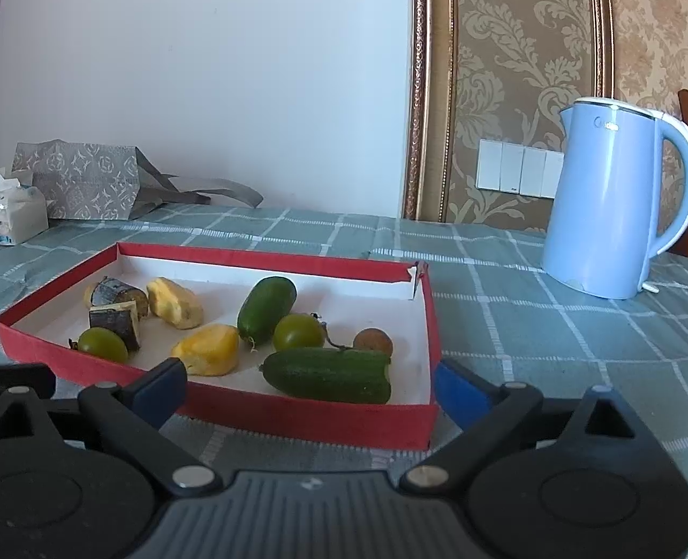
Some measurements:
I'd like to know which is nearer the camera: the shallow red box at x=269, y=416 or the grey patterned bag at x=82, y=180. the shallow red box
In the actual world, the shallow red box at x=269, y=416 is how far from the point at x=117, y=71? 92.9 centimeters
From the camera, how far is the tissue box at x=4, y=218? 41.5 centimeters
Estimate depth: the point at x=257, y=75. 73.2 centimeters
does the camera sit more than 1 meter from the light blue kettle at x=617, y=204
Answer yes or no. no
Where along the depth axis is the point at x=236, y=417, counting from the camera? 20.2 centimeters
